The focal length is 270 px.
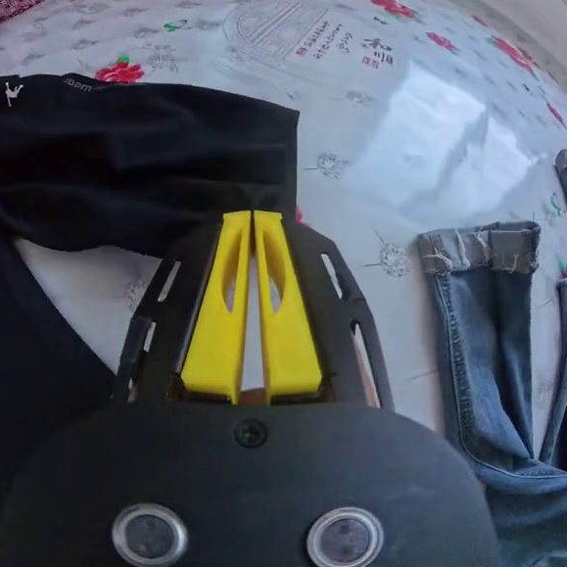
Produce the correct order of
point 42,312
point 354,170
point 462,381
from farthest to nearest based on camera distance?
point 354,170 > point 462,381 > point 42,312

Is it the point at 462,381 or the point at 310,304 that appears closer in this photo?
the point at 310,304

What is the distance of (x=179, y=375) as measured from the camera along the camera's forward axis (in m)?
0.064

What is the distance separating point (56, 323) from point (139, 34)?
16.28 inches

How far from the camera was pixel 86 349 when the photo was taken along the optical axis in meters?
0.164

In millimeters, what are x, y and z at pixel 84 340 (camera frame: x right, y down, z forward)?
(-143, 50, 169)

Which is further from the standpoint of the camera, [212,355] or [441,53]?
[441,53]

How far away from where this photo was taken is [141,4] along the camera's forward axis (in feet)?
0.903

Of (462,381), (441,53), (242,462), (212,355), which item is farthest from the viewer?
(441,53)

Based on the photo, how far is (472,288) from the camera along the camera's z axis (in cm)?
22.6

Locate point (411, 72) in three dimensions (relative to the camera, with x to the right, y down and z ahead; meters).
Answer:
(0.214, -0.305, 0.317)

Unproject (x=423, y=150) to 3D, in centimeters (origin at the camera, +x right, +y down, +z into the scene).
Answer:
(16.7, -14.3, 27.1)

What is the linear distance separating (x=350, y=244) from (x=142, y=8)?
0.535m

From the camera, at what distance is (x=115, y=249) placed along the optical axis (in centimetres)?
18.7

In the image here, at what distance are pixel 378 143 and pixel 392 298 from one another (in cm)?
16.4

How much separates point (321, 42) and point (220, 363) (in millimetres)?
441

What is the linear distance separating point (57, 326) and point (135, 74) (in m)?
0.300

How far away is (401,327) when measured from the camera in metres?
0.217

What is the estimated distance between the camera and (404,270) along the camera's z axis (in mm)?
229

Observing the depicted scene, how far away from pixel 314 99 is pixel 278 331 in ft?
0.950

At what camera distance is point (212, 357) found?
68mm

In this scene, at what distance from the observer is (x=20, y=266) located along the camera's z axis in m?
0.159

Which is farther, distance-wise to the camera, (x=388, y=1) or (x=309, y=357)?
(x=388, y=1)
